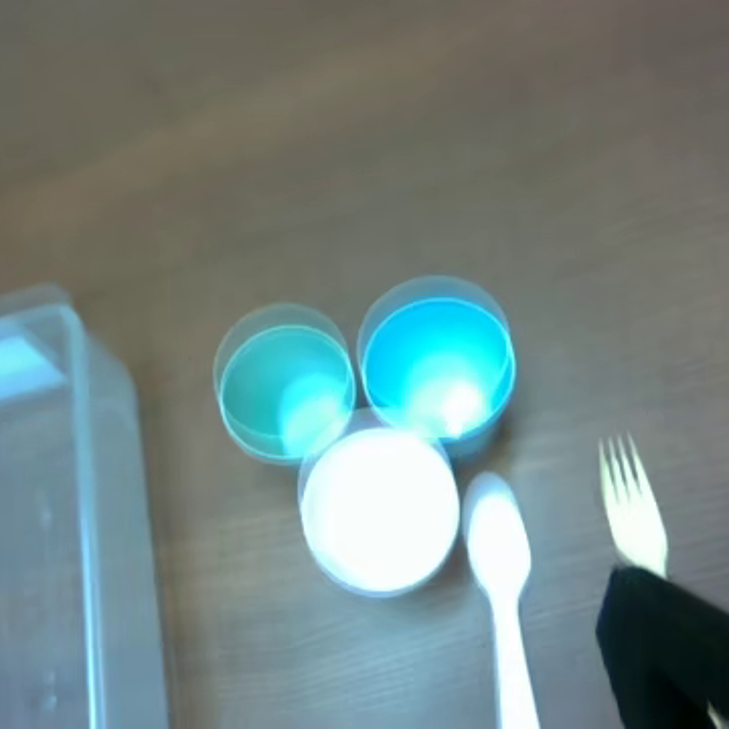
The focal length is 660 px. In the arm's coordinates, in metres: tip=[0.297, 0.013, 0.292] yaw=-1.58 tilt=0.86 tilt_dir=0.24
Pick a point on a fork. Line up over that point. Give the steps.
Fork: at (632, 509)
Spot straight below the gripper: (430, 631)
Gap right in the image ≈ 0.112 m
Gap up in the image ≈ 0.060 m
Image right, in the arm's axes = (cos(yaw), sin(yaw)) = (cos(-1.58), sin(-1.58)) = (-0.009, -1.000)
Image up, in the arm's axes = (-sin(yaw), cos(yaw)) = (1.000, -0.009)
Move = gap right × image right + gap up × image up = 0.112 × (-0.009, -1.000) + 0.060 × (1.000, -0.009) = (0.059, -0.113) m
Goal = tip + move = (0.297, 0.013) + (0.059, -0.113) = (0.356, -0.100) m
Length of the move = √(0.059² + (-0.113)²) = 0.127 m
Lined up to begin with (within 0.02 m)? 0.127 ≥ 0.02, so no
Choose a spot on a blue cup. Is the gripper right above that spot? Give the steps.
Blue cup: at (438, 363)
Spot straight below the gripper: (430, 631)
Gap right in the image ≈ 0.019 m
Gap up in the image ≈ 0.141 m
Image right, in the arm's axes = (cos(yaw), sin(yaw)) = (cos(-1.58), sin(-1.58)) = (-0.009, -1.000)
Image up, in the arm's axes = (-sin(yaw), cos(yaw)) = (1.000, -0.009)
Move = gap right × image right + gap up × image up = 0.019 × (-0.009, -1.000) + 0.141 × (1.000, -0.009) = (0.141, -0.020) m
Goal = tip + move = (0.297, 0.013) + (0.141, -0.020) = (0.438, -0.007) m
Length of the move = √(0.141² + (-0.020)²) = 0.142 m
Lined up (within 0.02 m)? 0.142 ≥ 0.02, so no
